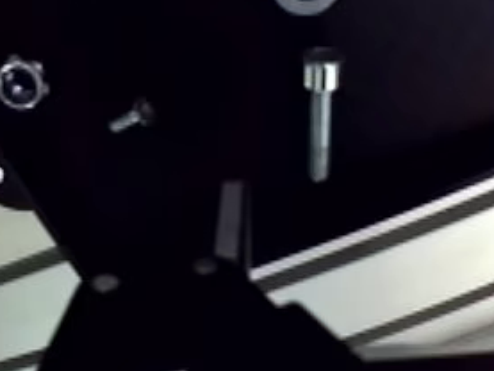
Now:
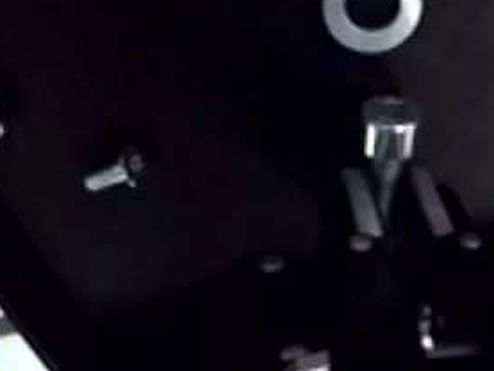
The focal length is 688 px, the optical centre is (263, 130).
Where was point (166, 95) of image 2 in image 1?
[165, 57]
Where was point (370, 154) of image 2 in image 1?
[308, 87]
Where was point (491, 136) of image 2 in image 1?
[409, 74]
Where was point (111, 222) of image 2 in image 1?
[130, 158]
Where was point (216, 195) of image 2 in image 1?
[207, 131]
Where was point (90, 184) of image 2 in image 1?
[113, 127]
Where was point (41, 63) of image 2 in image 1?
[75, 39]
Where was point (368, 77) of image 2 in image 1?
[308, 34]
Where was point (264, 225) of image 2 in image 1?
[244, 153]
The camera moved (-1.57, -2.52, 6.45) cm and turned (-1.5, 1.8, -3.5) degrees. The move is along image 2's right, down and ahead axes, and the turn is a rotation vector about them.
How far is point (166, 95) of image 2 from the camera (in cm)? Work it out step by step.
Same point in image 1: (165, 57)
Lens distortion: small
Corrected for the turn = (165, 57) rotated by (1.5, -1.8, 3.5) degrees = (148, 32)
Shift in y = 32 − 95 = -63 px
Pixels from centre = 32 − 130 = -98 px
Depth = (focal length × move down − pixels from centre × move ahead) ÷ shift = (688 × (-2.52) − (-98) × 6.45) ÷ (-63) = (-1733.76 − (-632.1)) ÷ (-63) = -1101.66 ÷ (-63) = 17.5 cm
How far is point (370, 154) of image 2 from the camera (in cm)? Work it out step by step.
Same point in image 1: (308, 87)
Lens distortion: small
Corrected for the turn = (308, 87) rotated by (1.5, -1.8, 3.5) degrees = (289, 71)
Shift in y = 71 − 154 = -83 px
Pixels from centre = 71 − 130 = -59 px
Depth = (focal length × move down − pixels from centre × move ahead) ÷ shift = (688 × (-2.52) − (-59) × 6.45) ÷ (-83) = (-1733.76 − (-380.55)) ÷ (-83) = -1353.21 ÷ (-83) = 16.3 cm
